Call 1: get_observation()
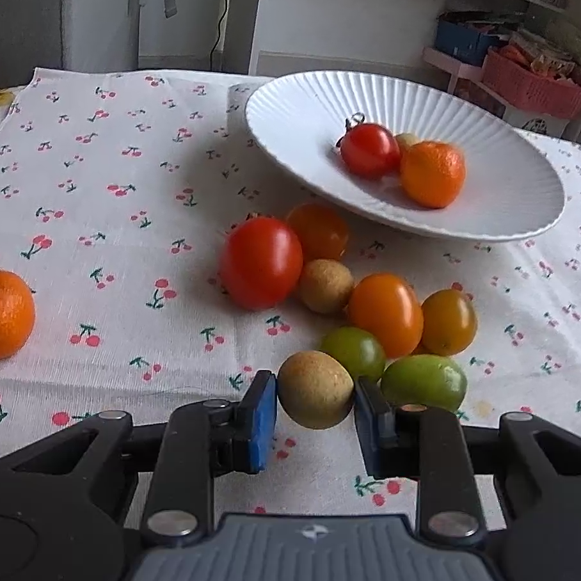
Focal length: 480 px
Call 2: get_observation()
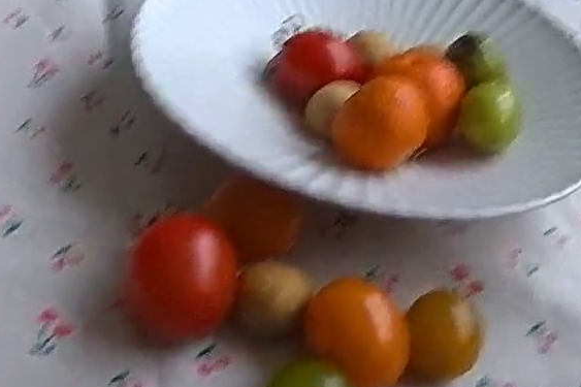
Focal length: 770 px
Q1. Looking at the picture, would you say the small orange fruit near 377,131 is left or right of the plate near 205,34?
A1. right

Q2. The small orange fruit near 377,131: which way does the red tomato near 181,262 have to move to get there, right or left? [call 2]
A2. right

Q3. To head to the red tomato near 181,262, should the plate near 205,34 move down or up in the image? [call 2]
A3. down

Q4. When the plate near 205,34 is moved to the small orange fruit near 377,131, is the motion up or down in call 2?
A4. down

